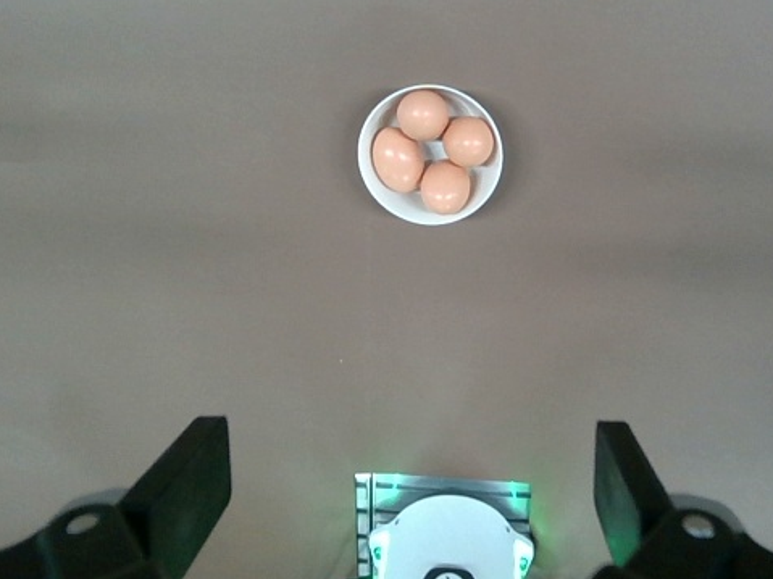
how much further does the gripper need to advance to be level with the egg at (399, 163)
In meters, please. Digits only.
0.362
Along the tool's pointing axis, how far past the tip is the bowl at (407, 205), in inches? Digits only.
14.8
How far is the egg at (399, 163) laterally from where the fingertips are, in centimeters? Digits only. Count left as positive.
+3.5
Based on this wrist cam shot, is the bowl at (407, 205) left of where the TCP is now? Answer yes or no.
Yes
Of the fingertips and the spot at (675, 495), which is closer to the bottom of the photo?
The spot at (675, 495)
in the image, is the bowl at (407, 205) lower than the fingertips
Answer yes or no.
No
